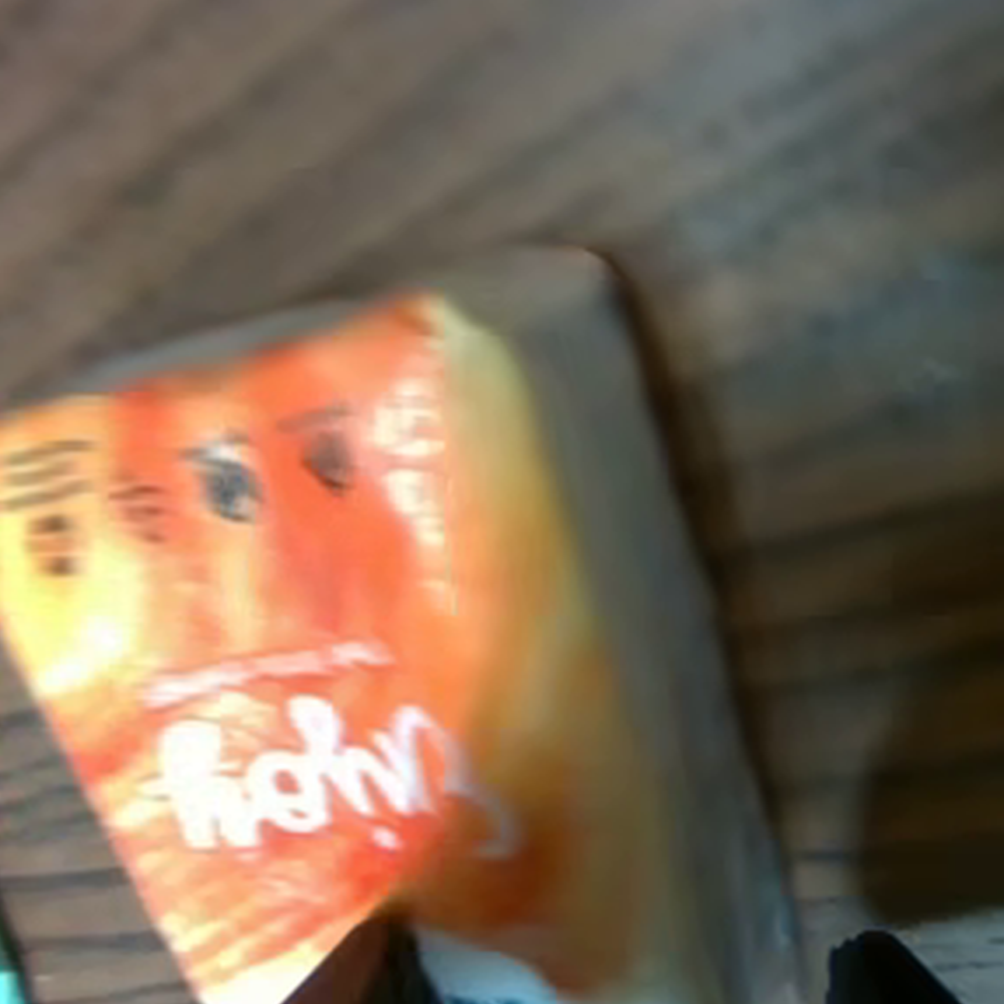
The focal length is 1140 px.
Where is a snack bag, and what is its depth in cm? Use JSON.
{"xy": [369, 662], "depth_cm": 8.0}
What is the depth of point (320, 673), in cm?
8.1
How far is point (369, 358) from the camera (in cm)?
7.4
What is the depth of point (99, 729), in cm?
9.0
